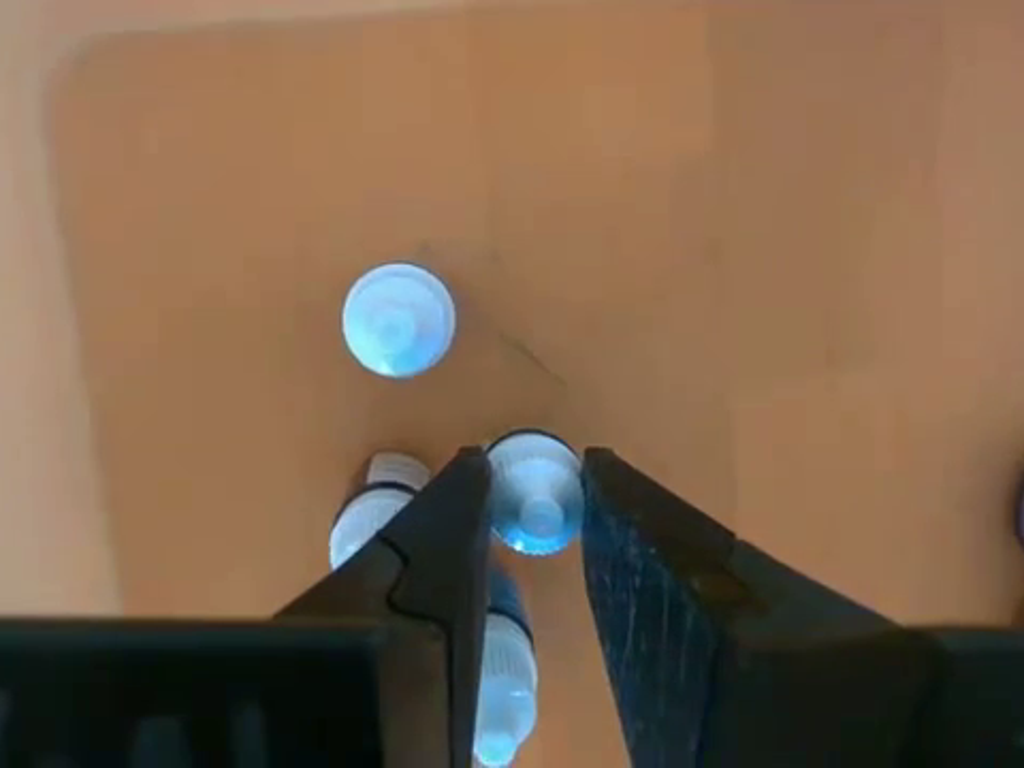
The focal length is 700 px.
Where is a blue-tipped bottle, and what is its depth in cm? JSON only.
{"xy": [534, 461], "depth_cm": 10.6}
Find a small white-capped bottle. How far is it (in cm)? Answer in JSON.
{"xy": [402, 308], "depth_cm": 10.6}
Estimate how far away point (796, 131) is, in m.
0.14
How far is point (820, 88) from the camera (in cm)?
14.1
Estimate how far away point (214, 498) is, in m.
0.14
